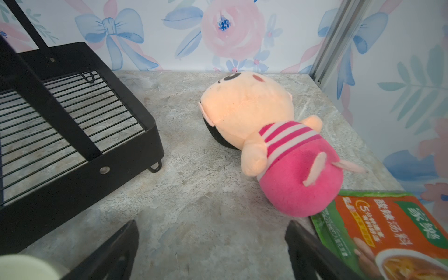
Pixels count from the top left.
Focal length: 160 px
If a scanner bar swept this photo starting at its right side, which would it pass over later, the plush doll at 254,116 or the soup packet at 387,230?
the plush doll
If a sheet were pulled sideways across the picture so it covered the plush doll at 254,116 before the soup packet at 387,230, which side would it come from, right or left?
left
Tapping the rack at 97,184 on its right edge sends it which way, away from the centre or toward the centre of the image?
away from the centre
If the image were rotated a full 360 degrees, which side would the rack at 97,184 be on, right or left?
left
